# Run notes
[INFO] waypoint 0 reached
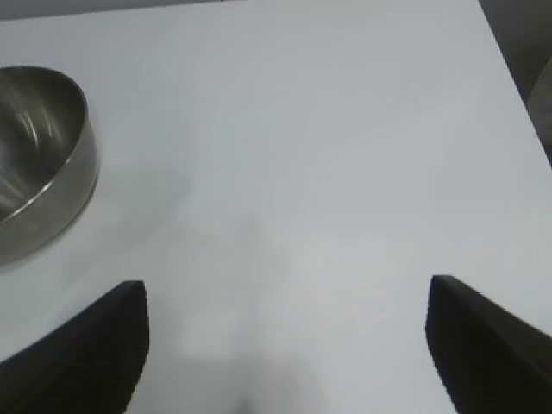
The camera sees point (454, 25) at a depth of 59.2 centimeters.
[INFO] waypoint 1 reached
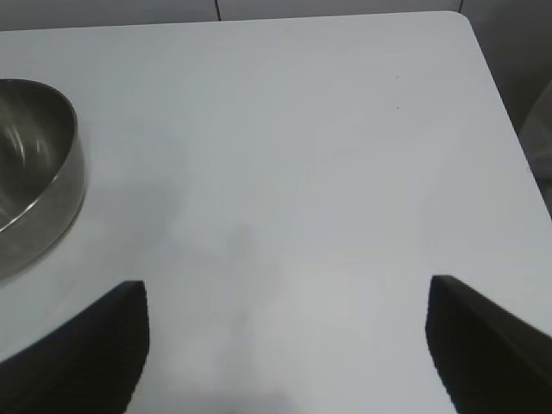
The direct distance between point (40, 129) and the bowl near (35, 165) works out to 3.7 centimeters.
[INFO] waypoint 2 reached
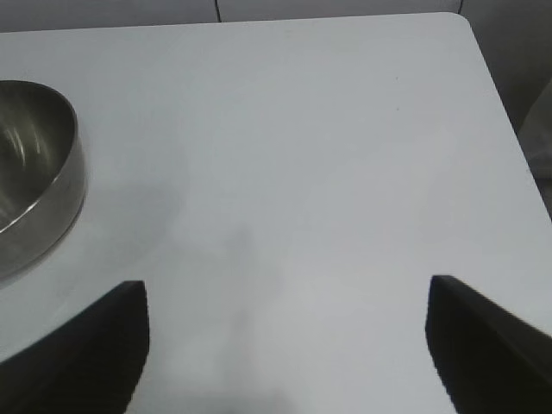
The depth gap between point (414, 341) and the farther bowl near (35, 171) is 11.3 centimeters.
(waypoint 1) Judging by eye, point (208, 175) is 45.0 centimeters from the camera.
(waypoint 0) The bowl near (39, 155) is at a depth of 45.7 centimeters.
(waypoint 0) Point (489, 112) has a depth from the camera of 48.5 centimeters.
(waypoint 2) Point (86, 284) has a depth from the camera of 36.9 centimeters.
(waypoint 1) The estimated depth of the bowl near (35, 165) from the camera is 45.3 centimeters.
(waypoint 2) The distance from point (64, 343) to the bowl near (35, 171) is 42.0 centimeters.
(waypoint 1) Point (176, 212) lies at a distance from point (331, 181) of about 15.4 centimeters.
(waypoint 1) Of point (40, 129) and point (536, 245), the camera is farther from point (40, 129).
